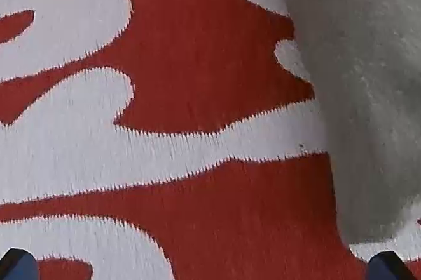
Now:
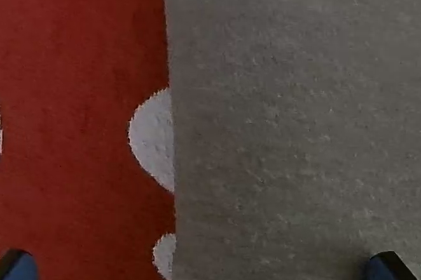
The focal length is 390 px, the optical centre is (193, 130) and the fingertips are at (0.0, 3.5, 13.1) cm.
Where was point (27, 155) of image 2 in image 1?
[154, 10]
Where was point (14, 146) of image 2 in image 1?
[142, 6]
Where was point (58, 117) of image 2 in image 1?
out of view
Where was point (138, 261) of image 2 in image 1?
[265, 63]
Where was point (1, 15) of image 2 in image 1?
out of view
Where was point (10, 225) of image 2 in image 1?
[150, 61]
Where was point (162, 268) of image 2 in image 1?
[286, 65]
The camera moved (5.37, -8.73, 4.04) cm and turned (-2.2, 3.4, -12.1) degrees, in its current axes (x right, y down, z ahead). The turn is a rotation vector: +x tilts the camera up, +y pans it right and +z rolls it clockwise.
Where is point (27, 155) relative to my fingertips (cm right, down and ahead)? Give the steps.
Same point in image 1: (154, 10)
Lens distortion: significant, but it mostly cancels in the depth
With the camera's turn undone = (154, 10) rotated by (2.2, -3.4, 12.1) degrees = (158, -15)
Parallax in y = -15 - 155 = -170 px
Pixels from centre = -15 - 130 = -145 px
Depth = (focal length × move down - pixels from centre × move ahead) / parallax = (390 × (-8.73) - (-145) × 4.04) / (-170) = (-3404.7 - (-585.8)) / (-170) = -2818.9 / (-170) = 16.6 cm
Right of the camera ≈ -7.5 cm
Down from the camera ≈ 1.1 cm
Offset = (right, down, depth) - fingertips = (-7.5, 1.1, 16.6) - (0.0, 3.5, 13.1) = (-7.5, -2.4, 3.5) cm
If I closed now, would that point be between the fingertips? no
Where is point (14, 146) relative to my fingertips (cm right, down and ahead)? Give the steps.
Same point in image 1: (142, 6)
Lens distortion: significant, but it mostly cancels in the depth
With the camera's turn undone = (142, 6) rotated by (2.2, -3.4, 12.1) degrees = (147, -22)
Parallax in y = -22 - 146 = -168 px
Pixels from centre = -22 - 130 = -152 px
Depth = (focal length × move down - pixels from centre × move ahead) / parallax = (390 × (-8.73) - (-152) × 4.04) / (-168) = (-3404.7 - (-614.08)) / (-168) = -2790.62 / (-168) = 16.6 cm
Right of the camera ≈ -8.2 cm
Down from the camera ≈ 0.8 cm
Offset = (right, down, depth) - fingertips = (-8.2, 0.8, 16.6) - (0.0, 3.5, 13.1) = (-8.2, -2.7, 3.5) cm
If I closed now, would that point be between the fingertips? no
